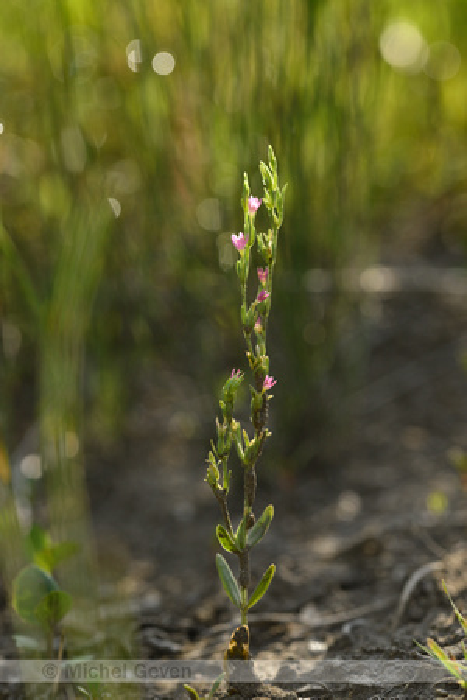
Prompt: The leaf pair at (234, 585) — how wide is it in reality? Tell me briefly.
Response: 15 millimeters

Prompt: Any idea how wide the small green seedling at (41, 590) is? Tell me briefly.
Response: I'd say 18 millimeters.

Prompt: Please tell me how long the small green seedling at (41, 590) is. Tell me briefly.
Response: Looks like 36 millimeters.

Prompt: Figure out the length of the slender plant at (257, 389). Tell me briefly.
Response: About 127 millimeters, I think.

Prompt: Please give distance of the slender plant at (257, 389) from the small green seedling at (41, 590). Tell me briefly.
Response: Close to 98 millimeters.

